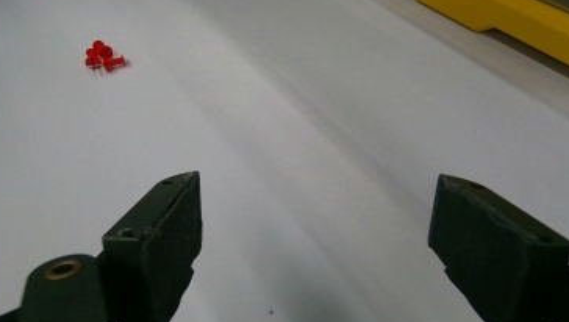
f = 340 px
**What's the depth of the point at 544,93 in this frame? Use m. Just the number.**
0.184

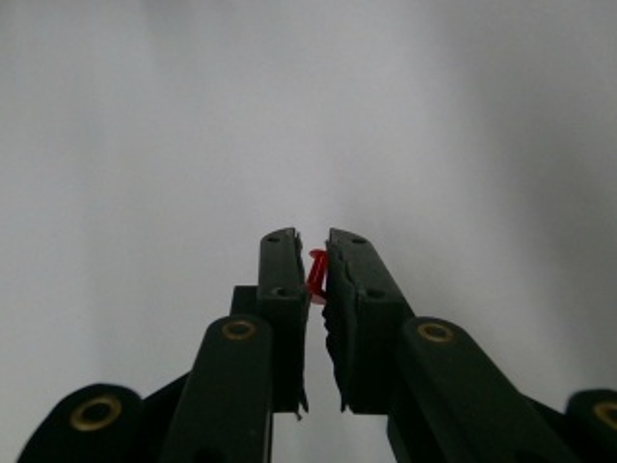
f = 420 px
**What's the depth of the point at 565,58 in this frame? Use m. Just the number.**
0.156

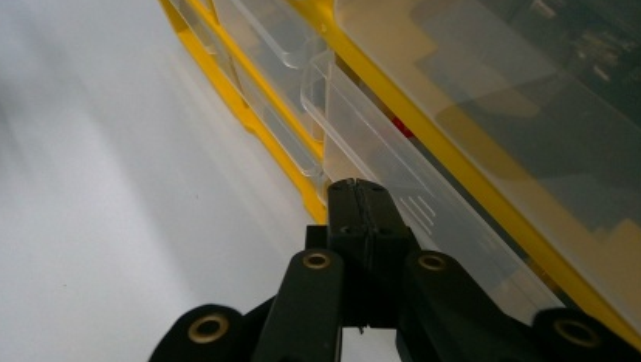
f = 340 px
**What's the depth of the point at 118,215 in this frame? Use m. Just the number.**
0.300

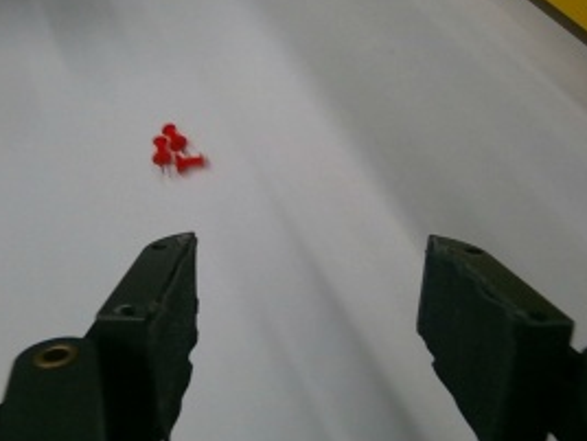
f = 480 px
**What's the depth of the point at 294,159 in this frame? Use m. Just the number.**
0.224

